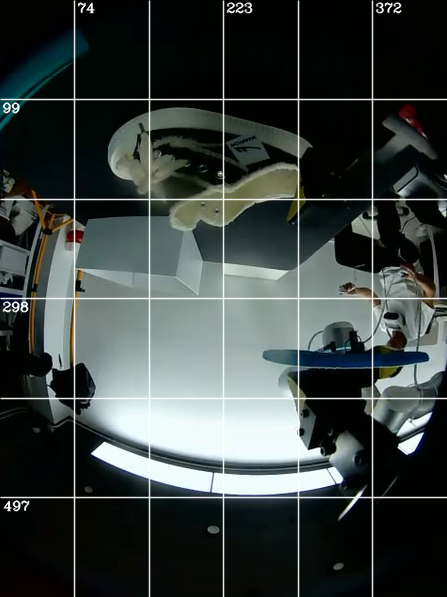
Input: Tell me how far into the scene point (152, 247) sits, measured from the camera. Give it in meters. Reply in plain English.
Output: From the viewpoint of this photo, point (152, 247) is 0.41 meters away.
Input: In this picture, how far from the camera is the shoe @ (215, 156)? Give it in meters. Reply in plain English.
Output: In this image, the depth of the shoe @ (215, 156) is roughly 0.15 meters.
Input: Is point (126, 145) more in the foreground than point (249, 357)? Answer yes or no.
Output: yes
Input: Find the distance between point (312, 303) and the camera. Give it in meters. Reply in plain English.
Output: In camera coordinates, point (312, 303) has a depth of 1.57 meters.
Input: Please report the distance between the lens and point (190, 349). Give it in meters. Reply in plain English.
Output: The depth at point (190, 349) is 1.59 meters.
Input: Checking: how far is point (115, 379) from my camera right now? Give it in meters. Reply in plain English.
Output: Judging by eye, point (115, 379) is 1.59 meters from the camera.
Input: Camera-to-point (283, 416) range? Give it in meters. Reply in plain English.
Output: The depth of point (283, 416) is 1.50 meters.
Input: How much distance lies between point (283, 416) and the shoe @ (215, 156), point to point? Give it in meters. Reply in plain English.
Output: The shoe @ (215, 156) lies at a distance from point (283, 416) of about 1.88 meters.
